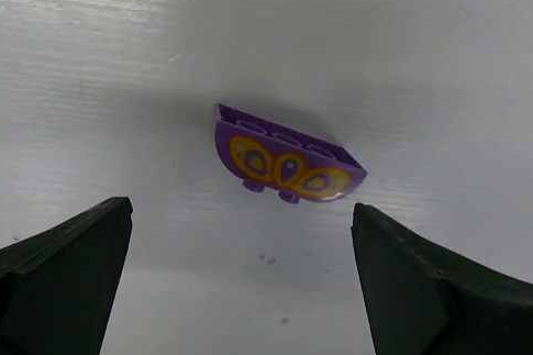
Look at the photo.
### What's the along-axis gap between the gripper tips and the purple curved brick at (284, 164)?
About 0.02 metres

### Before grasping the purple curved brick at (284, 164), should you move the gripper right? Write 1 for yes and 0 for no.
1

